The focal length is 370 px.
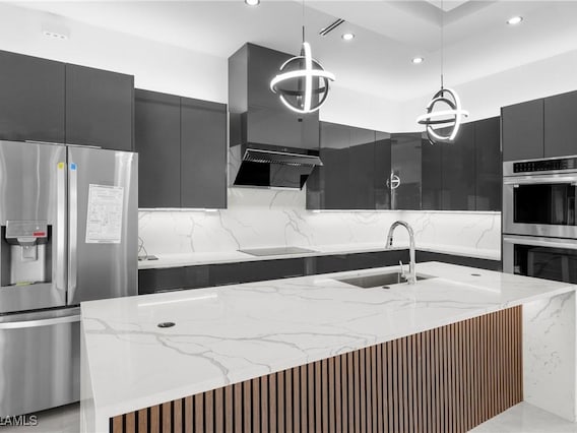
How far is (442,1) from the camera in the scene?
282 centimetres

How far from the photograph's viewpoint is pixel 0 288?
2272mm

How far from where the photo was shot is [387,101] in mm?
5262

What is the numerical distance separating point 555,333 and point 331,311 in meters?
1.66

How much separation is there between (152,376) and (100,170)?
1.96 metres

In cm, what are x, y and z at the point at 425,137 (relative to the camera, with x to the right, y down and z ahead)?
(168, -97, 456)

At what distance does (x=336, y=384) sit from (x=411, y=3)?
2712 millimetres

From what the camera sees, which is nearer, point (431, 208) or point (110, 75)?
point (110, 75)

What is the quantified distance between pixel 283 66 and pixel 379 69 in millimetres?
2543

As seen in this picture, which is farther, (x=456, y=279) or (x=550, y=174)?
(x=550, y=174)

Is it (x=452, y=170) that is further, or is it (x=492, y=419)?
(x=452, y=170)

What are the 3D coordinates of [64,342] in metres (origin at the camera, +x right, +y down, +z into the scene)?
(-1.48, 0.83, 2.47)

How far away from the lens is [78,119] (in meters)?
2.64

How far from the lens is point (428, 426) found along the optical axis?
195cm

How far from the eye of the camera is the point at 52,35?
300 centimetres

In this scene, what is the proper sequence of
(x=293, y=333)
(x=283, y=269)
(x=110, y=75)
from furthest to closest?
(x=283, y=269) > (x=110, y=75) > (x=293, y=333)

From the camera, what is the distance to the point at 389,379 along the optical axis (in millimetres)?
1782

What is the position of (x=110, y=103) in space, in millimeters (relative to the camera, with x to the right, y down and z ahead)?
(-1311, -834, 2753)

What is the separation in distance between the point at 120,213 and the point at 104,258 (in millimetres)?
326

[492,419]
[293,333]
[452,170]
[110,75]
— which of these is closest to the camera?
[293,333]

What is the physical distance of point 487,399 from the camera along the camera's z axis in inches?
87.8

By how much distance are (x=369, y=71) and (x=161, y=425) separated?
4.08 m

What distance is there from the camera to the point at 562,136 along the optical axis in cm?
309
